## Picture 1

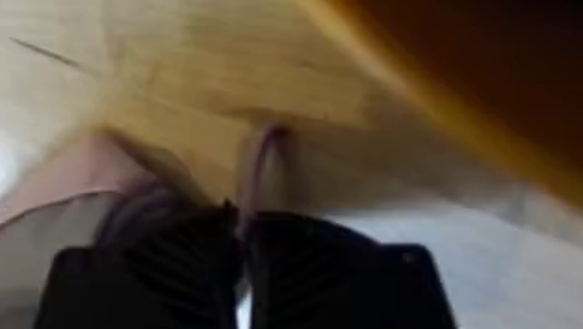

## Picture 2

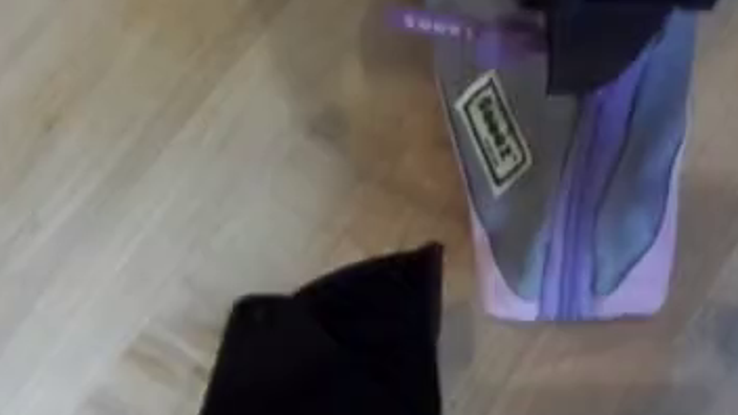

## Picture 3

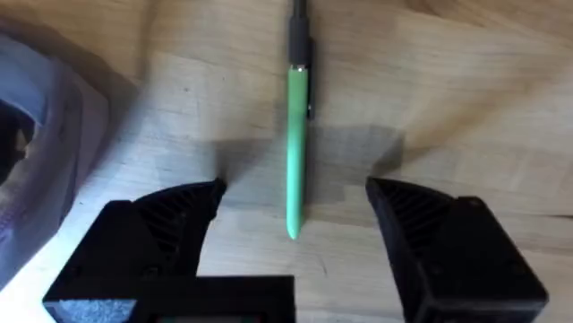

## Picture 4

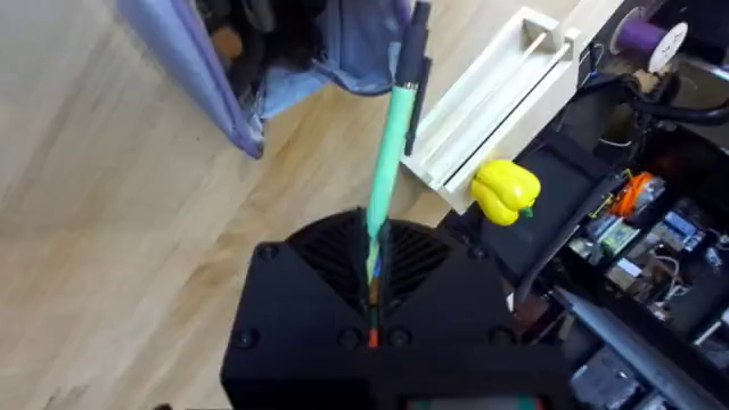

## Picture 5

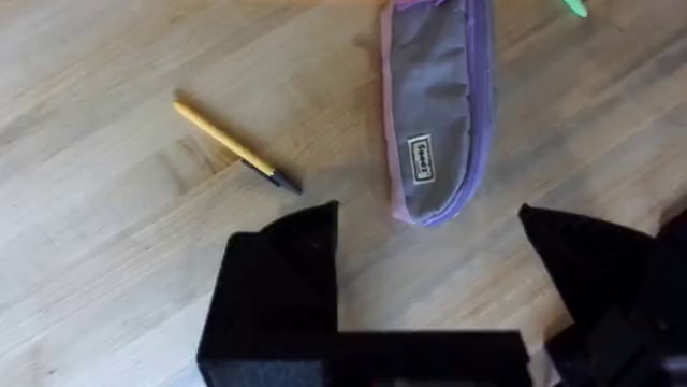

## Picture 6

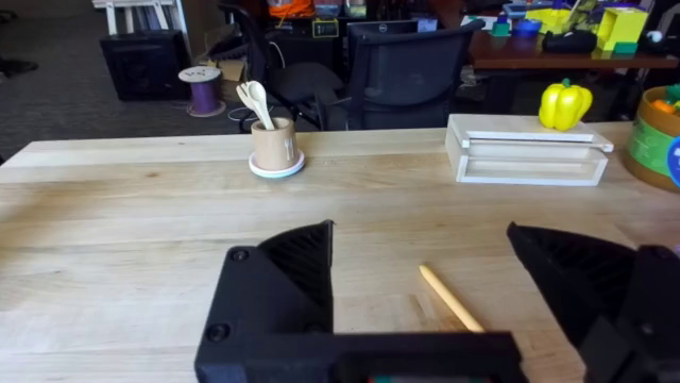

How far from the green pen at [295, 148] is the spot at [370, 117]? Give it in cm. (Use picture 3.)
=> 4.7
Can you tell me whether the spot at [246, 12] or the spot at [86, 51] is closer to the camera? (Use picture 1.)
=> spot at [246, 12]
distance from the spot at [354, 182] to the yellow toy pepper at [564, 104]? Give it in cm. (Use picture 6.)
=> 29.1
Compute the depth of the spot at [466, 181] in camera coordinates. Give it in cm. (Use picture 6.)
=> 48.6
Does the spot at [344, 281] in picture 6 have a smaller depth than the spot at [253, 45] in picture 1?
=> No.
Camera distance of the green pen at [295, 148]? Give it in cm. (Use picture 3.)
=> 19.0
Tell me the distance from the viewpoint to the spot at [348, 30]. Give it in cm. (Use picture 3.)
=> 16.8
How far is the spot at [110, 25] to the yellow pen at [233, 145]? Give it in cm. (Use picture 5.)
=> 16.6
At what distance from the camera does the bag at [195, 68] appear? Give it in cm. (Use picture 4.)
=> 15.8
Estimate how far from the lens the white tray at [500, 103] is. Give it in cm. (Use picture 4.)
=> 40.6
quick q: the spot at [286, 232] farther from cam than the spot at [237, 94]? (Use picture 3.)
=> Yes.
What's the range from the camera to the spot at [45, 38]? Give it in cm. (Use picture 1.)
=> 21.9
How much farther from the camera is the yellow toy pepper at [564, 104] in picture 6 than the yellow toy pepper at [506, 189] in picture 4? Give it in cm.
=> 11.6
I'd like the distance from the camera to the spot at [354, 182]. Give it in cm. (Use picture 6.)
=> 48.7
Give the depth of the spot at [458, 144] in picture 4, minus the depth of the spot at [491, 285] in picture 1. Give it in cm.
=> 21.6
